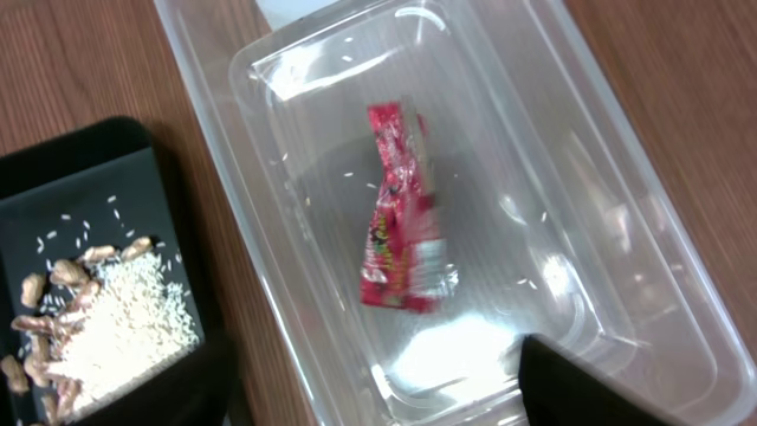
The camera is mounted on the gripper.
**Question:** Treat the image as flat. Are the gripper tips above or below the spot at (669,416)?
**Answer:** Above

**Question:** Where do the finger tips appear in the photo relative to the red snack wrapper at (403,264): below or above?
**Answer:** Below

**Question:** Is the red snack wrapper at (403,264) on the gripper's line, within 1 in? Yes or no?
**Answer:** No

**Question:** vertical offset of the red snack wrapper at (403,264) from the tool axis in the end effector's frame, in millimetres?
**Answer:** 51 mm down

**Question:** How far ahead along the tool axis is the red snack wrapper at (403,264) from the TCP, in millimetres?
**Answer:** 115 mm

